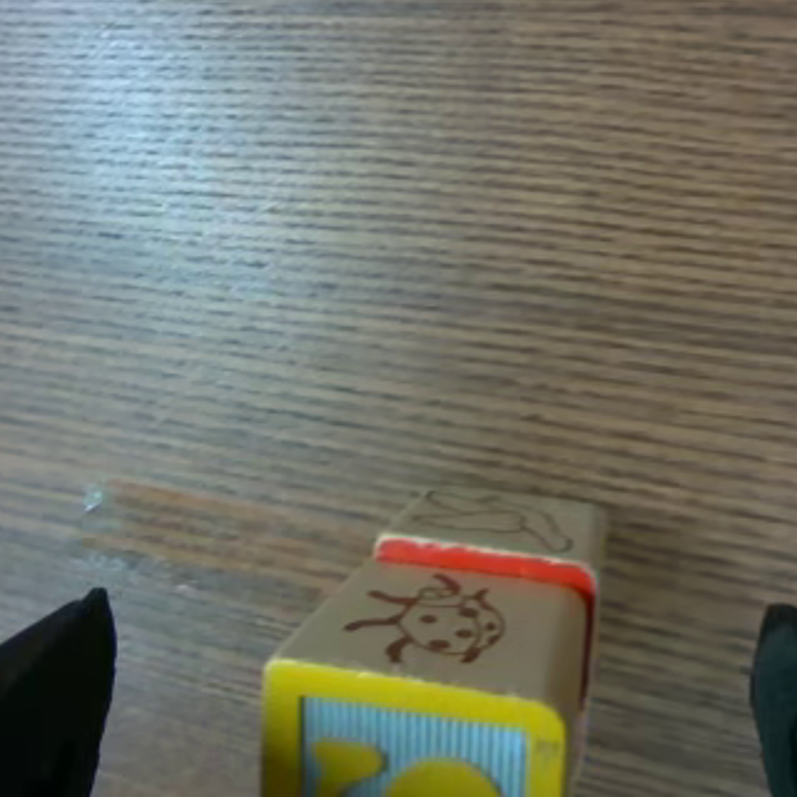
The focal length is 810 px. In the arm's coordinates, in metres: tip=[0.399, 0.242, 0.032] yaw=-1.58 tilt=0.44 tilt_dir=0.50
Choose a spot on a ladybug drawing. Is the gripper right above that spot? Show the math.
Ladybug drawing: at (449, 623)
Going straight down, the gripper lands at: (431, 643)
Error right in the image ≈ 0.004 m
Error up in the image ≈ 0.005 m
Image right, in the arm's axes = (cos(yaw), sin(yaw)) = (cos(-1.58), sin(-1.58)) = (-0.009, -1.000)
Image up, in the arm's axes = (-sin(yaw), cos(yaw)) = (1.000, -0.009)
Move = error right * image right + error up * image up = 0.004 * (-0.009, -1.000) + 0.005 * (1.000, -0.009) = (0.005, -0.004) m
New position = tip + move = (0.399, 0.242) + (0.005, -0.004) = (0.404, 0.238) m
Length of the move = sqrt(0.005^2 + (-0.004)^2) = 0.006 m
Lined up (within 0.02 m)? 0.006 < 0.02, so yes
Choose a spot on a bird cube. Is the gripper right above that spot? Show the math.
Bird cube: at (427, 673)
Going straight down, the gripper lands at: (431, 643)
Error right in the image ≈ 0.004 m
Error up in the image ≈ 0.004 m
Image right, in the arm's axes = (cos(yaw), sin(yaw)) = (cos(-1.58), sin(-1.58)) = (-0.009, -1.000)
Image up, in the arm's axes = (-sin(yaw), cos(yaw)) = (1.000, -0.009)
Move = error right * image right + error up * image up = 0.004 * (-0.009, -1.000) + 0.004 * (1.000, -0.009) = (0.004, -0.004) m
New position = tip + move = (0.399, 0.242) + (0.004, -0.004) = (0.403, 0.238) m
Length of the move = sqrt(0.004^2 + (-0.004)^2) = 0.006 m
Lined up (within 0.02 m)? 0.006 < 0.02, so yes
